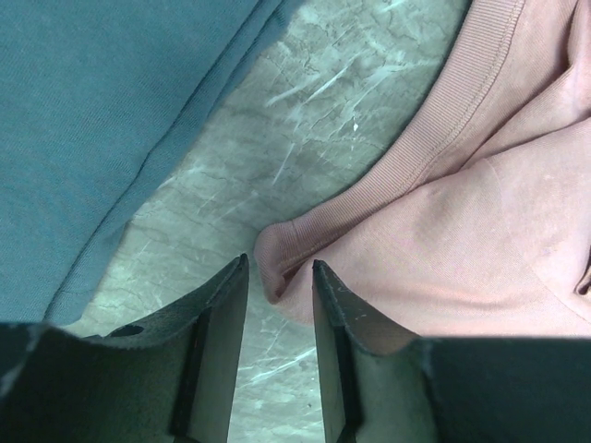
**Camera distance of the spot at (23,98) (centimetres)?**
11.0 centimetres

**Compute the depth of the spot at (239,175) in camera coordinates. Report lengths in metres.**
0.155 metres

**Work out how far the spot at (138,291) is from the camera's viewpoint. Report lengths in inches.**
6.8 inches

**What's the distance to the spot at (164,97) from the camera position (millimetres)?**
116 millimetres

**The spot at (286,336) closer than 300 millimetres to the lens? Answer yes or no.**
yes

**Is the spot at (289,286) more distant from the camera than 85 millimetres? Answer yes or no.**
yes

